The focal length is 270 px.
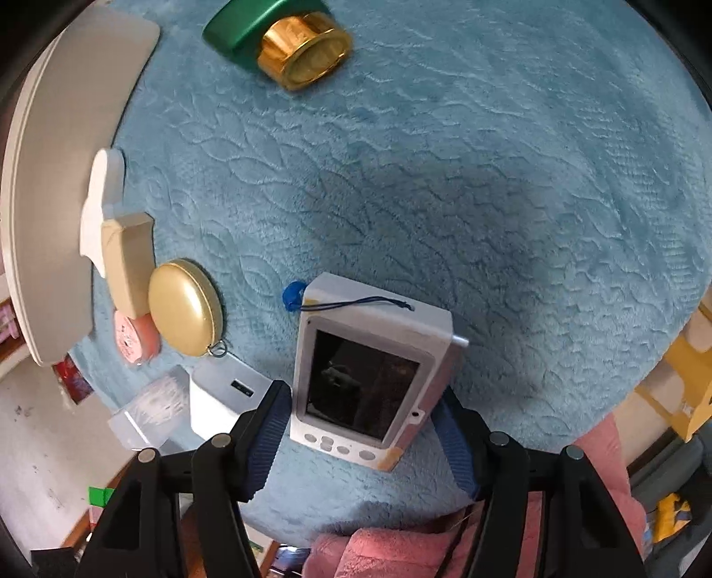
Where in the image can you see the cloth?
(445, 179)

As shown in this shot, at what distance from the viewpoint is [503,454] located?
0.207 feet

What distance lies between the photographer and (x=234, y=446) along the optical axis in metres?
0.069

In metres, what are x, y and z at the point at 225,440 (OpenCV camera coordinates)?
(-0.041, 0.038, 0.070)

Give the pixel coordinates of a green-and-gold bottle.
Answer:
(284,35)

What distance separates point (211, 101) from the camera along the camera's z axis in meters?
0.061

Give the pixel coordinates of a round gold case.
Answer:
(184,306)

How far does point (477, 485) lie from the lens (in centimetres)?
5.7

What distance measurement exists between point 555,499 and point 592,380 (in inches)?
1.61

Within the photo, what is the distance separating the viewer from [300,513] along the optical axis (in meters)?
0.145

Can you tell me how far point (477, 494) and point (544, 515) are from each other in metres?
0.026

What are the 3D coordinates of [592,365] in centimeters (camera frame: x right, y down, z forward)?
(7.5, 1.6, 6.4)

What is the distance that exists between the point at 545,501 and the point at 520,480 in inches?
0.76

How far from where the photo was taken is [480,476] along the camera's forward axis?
5.9 centimetres

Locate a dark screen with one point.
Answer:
[364,379]

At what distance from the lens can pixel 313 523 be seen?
147mm

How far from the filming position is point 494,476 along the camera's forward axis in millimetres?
58

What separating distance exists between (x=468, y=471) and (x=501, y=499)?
1.5cm
